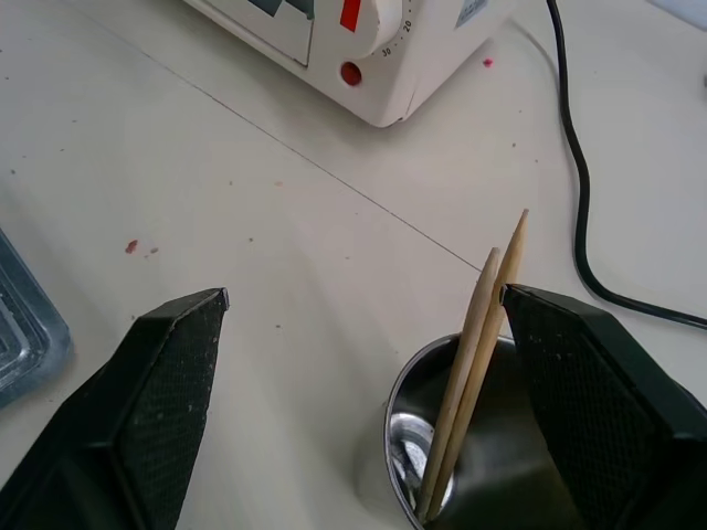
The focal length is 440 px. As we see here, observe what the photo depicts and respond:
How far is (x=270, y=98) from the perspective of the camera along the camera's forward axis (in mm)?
280

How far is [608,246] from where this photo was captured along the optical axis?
0.857ft

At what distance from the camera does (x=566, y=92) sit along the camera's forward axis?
12.72 inches

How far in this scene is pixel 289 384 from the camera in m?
0.196

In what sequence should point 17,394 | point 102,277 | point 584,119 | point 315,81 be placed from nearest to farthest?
point 17,394, point 102,277, point 315,81, point 584,119

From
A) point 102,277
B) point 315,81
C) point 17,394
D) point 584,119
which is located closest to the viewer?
point 17,394

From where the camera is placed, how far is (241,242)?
0.746 ft

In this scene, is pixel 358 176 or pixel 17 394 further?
pixel 358 176

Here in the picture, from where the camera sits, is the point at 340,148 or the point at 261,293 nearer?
the point at 261,293

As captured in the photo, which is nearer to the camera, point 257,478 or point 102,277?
point 257,478

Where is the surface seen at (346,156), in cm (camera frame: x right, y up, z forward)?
(0.0, 6.6, 26.7)

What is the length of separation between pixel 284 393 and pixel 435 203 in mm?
140

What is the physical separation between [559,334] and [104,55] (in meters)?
0.315

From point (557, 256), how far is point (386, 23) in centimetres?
16.0

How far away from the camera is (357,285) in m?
0.225

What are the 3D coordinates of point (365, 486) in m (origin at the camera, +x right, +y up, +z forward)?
(0.008, -0.093, 0.179)

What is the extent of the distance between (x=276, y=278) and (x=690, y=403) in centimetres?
18.3

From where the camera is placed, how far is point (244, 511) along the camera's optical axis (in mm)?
169

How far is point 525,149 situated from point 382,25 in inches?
5.99

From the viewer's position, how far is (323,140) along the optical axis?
10.63 inches

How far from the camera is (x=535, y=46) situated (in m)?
0.349

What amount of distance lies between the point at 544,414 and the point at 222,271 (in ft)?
0.556

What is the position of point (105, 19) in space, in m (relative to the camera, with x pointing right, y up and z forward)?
(-0.165, 0.167, 0.293)
